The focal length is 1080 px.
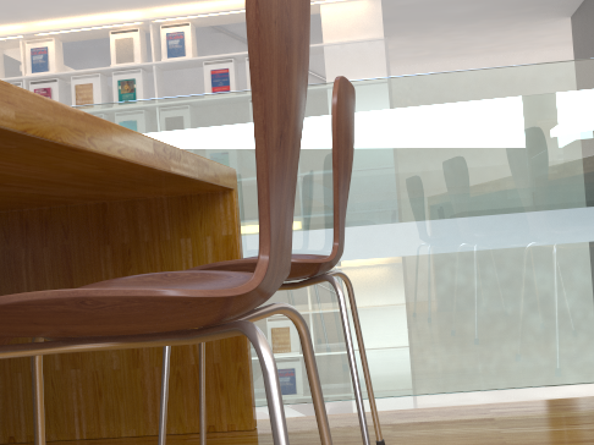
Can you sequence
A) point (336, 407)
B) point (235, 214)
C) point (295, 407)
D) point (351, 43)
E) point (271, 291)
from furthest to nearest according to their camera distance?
point (336, 407), point (295, 407), point (351, 43), point (235, 214), point (271, 291)

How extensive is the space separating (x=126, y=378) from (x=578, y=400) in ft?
3.49

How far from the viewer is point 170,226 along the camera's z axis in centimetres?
250

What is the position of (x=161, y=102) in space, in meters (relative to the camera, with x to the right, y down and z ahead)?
(-0.33, -0.29, 2.63)

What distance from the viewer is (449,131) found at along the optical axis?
2.62 m

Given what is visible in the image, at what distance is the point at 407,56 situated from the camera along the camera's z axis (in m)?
12.0

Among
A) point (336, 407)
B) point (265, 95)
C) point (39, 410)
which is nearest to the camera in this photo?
point (265, 95)

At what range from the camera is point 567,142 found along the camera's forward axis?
261 centimetres

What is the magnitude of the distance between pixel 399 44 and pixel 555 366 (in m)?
8.80

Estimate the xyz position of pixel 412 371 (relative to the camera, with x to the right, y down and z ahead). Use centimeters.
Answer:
(28, 36, 261)

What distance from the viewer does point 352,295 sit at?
2093 millimetres

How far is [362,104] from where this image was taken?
262 centimetres

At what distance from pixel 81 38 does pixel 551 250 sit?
6.97 m

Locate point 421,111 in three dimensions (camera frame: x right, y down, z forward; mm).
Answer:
(295, -263, 2618)

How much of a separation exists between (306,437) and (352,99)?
2.70 ft

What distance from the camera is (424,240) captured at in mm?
2613

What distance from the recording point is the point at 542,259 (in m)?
2.61

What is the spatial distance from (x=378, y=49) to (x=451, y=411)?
617 centimetres

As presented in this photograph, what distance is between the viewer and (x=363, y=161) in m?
2.62

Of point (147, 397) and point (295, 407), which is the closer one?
point (147, 397)

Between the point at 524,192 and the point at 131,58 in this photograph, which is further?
the point at 131,58

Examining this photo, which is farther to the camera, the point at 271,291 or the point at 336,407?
the point at 336,407

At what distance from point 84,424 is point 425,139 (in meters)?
1.06
